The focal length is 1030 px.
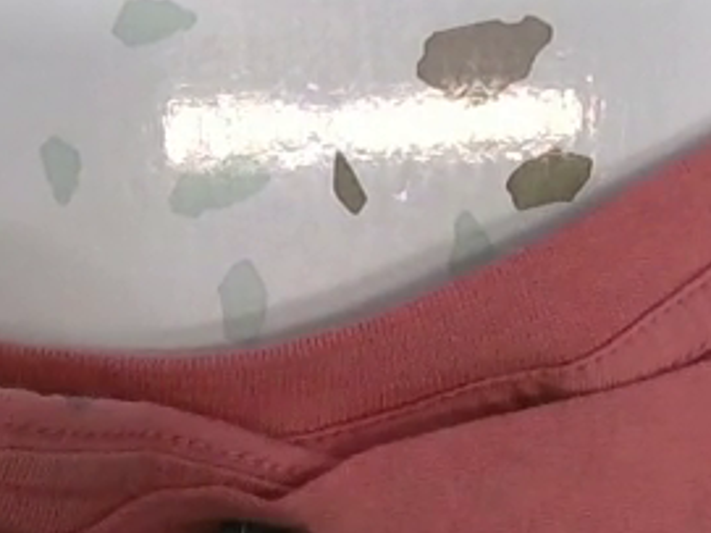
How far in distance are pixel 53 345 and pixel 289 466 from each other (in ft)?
0.119

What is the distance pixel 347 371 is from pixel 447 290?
0.062 feet

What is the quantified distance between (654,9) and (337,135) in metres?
0.053

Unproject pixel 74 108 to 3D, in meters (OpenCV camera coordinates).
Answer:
(-0.037, -0.021, 0.137)

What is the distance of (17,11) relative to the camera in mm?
134

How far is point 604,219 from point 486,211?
0.018 metres

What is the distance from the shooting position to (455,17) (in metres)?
0.151

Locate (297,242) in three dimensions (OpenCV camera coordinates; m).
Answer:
(-0.008, -0.003, 0.147)

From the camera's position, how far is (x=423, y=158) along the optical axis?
151 mm

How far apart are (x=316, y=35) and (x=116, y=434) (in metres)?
0.061

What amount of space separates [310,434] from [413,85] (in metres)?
0.052

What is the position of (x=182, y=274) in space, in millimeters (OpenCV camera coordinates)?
(-24, 1, 143)

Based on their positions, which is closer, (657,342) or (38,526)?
(38,526)

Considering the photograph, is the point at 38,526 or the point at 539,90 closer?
the point at 38,526

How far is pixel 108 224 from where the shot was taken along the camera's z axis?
0.140 meters

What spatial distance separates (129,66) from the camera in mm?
139

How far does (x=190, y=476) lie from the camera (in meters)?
0.133

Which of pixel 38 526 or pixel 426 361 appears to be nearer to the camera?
pixel 38 526

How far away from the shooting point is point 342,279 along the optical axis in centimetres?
15.0

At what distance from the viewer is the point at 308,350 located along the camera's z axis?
0.143 meters

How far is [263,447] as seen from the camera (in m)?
0.138
